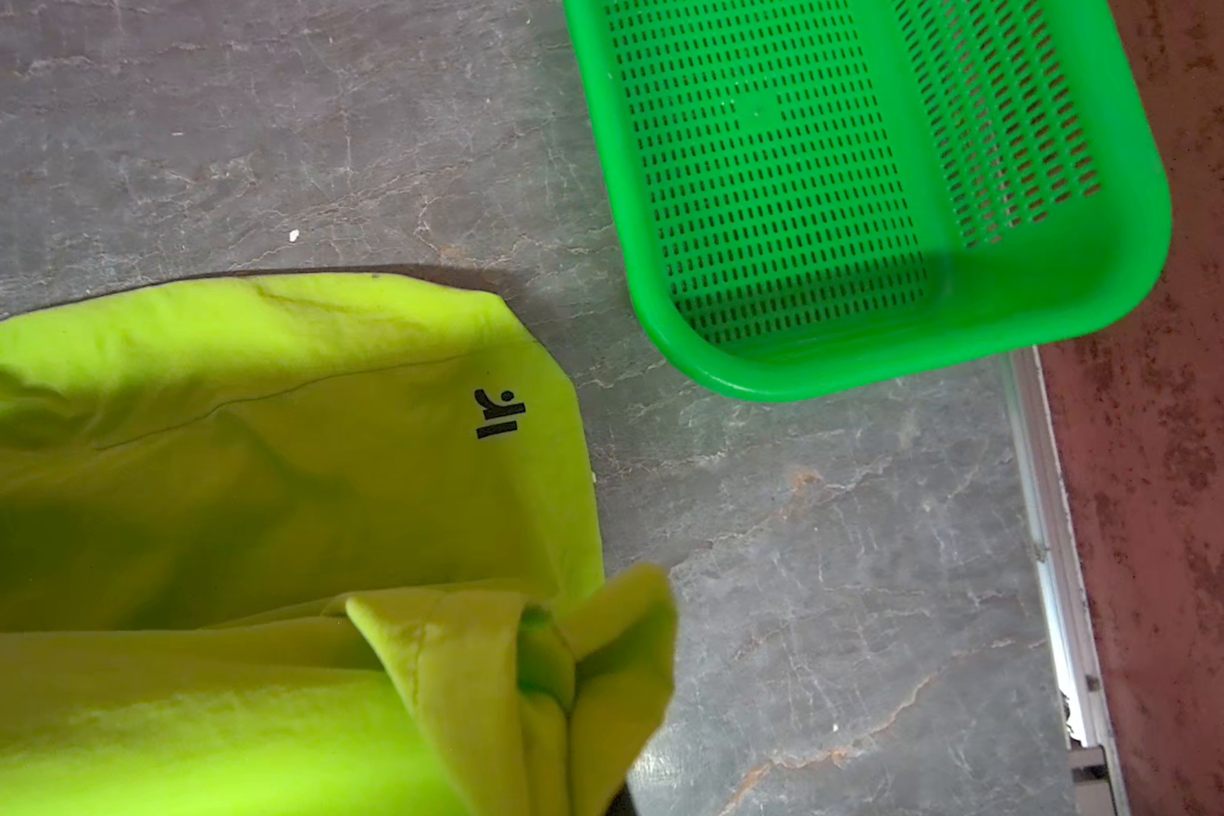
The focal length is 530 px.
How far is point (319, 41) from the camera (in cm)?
34.9
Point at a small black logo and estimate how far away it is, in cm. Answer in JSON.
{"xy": [494, 411], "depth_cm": 31.3}
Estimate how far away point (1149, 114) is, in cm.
31.6
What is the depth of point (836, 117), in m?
0.35
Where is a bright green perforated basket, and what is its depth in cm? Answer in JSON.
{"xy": [890, 190], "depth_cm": 34.7}
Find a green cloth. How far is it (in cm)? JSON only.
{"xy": [82, 509], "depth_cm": 28.7}
